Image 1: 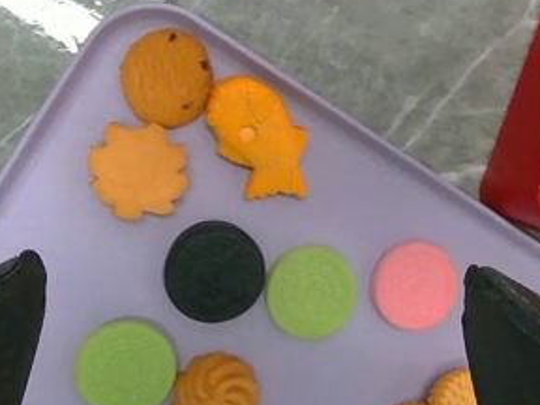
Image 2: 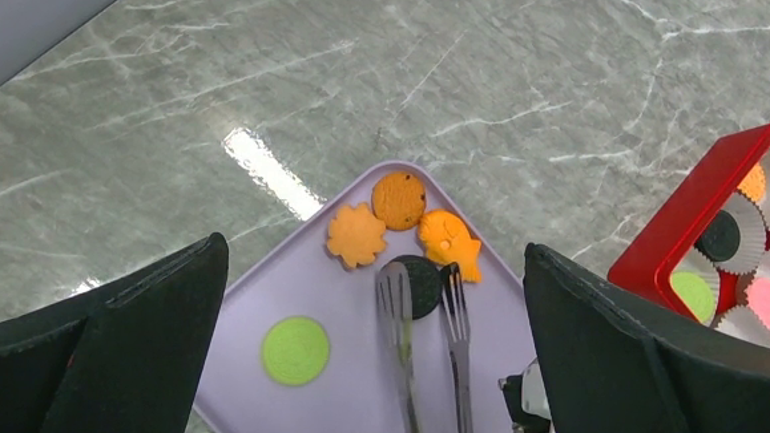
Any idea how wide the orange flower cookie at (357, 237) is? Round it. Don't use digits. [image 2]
four centimetres
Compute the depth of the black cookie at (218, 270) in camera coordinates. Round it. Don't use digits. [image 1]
thirty-three centimetres
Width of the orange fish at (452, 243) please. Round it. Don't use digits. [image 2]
three centimetres
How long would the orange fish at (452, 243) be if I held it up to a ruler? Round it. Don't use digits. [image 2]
five centimetres
